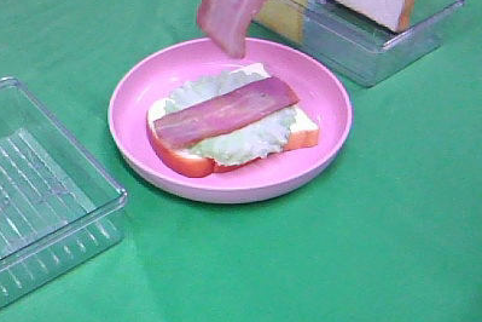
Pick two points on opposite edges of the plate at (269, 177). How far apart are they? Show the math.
Real size ≈ 20.7 cm
Edges: (109, 120), (350, 120)
Size in pixels = 350 - 109 = 241 px
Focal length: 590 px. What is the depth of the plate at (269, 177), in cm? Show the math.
Distance = focal length · real size / size in pixels = 590 · 20.7 / 241 = 50.7 cm
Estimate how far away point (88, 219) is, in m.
0.423
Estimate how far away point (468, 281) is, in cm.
43.3
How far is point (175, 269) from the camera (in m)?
0.448
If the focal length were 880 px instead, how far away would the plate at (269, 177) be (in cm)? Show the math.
Distance = focal length · real size / size in pixels = 880 · 20.7 / 241 = 75.6 cm
